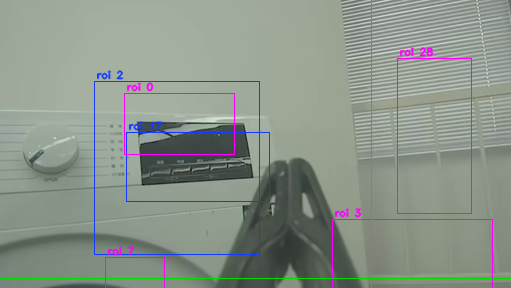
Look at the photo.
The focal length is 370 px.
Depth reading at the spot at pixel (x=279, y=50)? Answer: Somewhere near 4.3 feet.
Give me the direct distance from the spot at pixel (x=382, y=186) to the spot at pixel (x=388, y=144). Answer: The distance is about 0.8 feet.
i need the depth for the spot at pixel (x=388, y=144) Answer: The depth is 6.4 feet.
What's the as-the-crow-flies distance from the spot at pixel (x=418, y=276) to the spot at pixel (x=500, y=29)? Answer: Looks like 4.4 feet.
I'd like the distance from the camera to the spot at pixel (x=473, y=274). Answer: Close to 5.9 feet.
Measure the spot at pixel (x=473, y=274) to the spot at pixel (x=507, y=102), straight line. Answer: About 3.0 feet.
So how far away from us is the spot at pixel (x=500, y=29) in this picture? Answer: 5.7 feet from the camera.
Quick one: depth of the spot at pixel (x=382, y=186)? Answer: That's 6.5 feet.
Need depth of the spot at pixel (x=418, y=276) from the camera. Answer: Somewhere near 6.1 feet.
